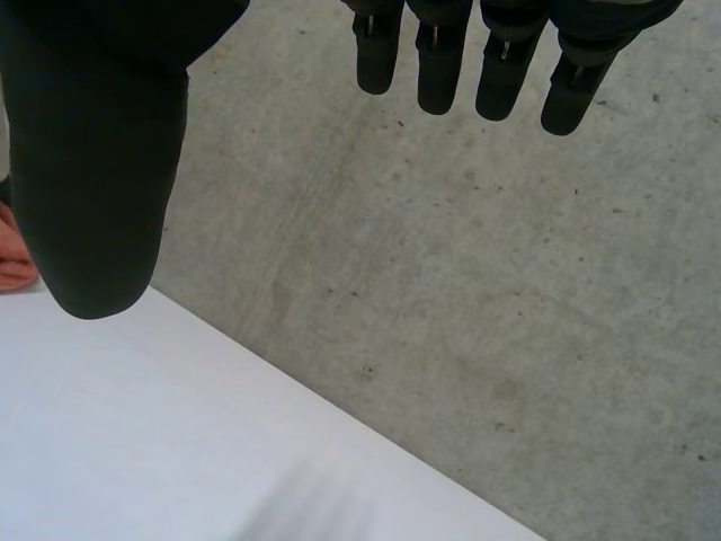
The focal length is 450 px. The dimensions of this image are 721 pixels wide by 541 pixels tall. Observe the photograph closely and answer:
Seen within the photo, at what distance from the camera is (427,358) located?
0.66 m

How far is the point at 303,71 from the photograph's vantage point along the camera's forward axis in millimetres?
694

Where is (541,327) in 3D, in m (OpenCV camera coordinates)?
(0.258, 0.084, 0.617)

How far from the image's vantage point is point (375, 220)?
67.2 centimetres

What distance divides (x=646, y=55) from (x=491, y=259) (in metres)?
0.33

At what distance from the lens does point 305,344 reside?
70.4 cm

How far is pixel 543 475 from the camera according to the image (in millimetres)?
621

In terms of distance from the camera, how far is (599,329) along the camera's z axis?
599 mm

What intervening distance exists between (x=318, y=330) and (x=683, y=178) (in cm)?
54.5

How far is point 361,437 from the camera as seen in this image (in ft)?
2.08

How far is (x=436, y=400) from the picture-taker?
65.5 cm

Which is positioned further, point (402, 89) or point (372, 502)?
point (402, 89)

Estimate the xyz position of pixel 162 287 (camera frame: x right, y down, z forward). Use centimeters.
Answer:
(-33.5, 3.7, 76.6)

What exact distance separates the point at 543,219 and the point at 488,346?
0.20m

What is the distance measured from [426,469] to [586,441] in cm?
22.5

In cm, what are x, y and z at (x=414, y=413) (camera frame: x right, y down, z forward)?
(8.6, 21.9, 66.4)

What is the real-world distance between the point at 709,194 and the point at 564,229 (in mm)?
177

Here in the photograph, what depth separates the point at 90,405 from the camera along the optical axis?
42.3cm

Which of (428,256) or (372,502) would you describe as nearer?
(372,502)

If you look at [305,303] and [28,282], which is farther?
[305,303]

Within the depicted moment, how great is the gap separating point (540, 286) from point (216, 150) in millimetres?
548
